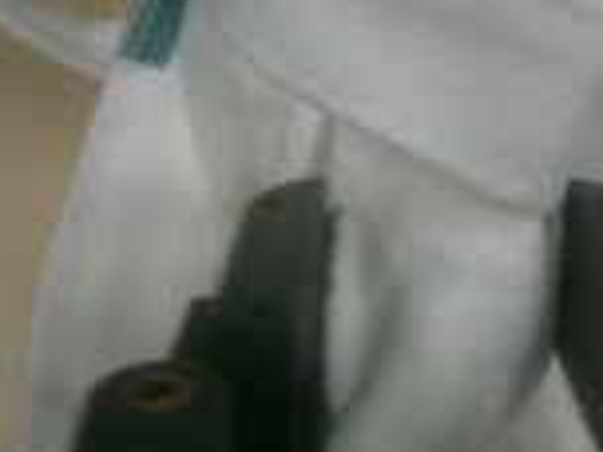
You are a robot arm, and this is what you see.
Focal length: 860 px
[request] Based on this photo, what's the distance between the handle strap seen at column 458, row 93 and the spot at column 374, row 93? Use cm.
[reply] about 0.9cm
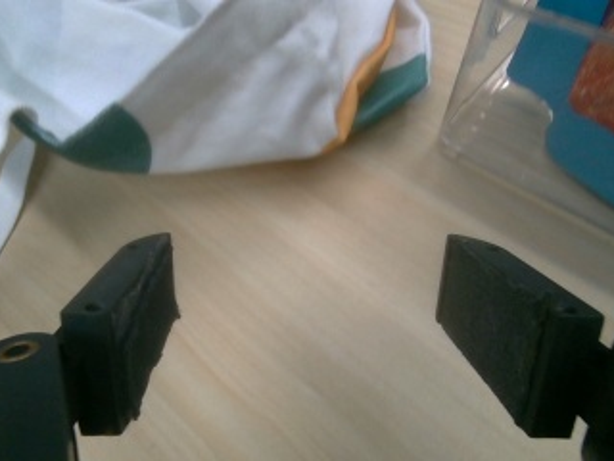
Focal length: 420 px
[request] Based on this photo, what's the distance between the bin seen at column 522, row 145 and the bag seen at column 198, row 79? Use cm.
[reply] about 15.5cm
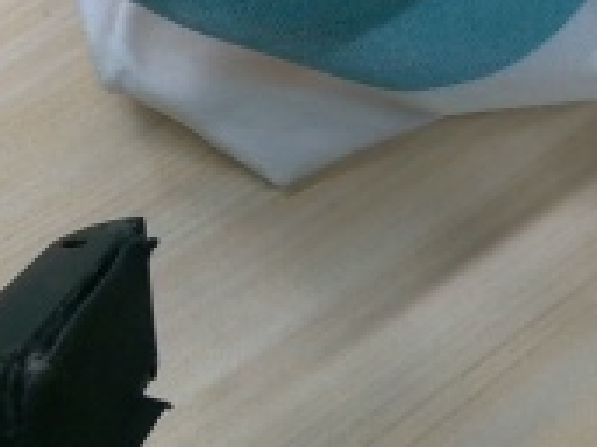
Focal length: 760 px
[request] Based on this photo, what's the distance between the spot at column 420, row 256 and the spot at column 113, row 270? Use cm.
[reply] about 9.5cm
